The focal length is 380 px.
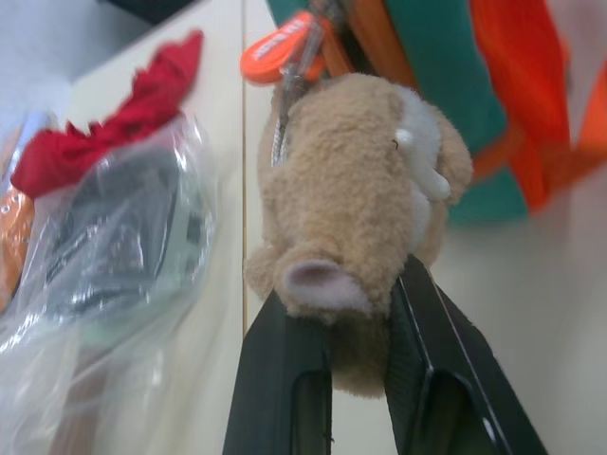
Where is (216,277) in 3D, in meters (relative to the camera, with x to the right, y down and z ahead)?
(-0.073, 0.041, 0.317)

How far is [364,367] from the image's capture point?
2.75 inches

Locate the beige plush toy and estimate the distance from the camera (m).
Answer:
(352, 208), 0.074 m

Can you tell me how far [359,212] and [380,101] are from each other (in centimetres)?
3.4

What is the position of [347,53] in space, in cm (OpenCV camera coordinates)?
(1.4, -5.5, 11.6)

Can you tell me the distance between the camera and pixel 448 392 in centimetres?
5.9

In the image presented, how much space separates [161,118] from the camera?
0.45 m

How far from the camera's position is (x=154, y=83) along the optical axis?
1.517 ft

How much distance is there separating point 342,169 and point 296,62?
0.148 feet

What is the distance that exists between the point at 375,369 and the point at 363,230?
26 millimetres

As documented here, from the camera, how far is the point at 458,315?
65 mm

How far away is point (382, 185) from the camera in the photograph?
78 millimetres

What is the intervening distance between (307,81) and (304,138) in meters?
0.02

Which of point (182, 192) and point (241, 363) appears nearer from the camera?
point (241, 363)

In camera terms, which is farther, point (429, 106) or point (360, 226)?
point (429, 106)

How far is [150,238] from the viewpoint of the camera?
0.974 ft

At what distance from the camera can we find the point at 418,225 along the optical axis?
3.23 inches

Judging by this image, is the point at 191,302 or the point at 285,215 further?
the point at 191,302
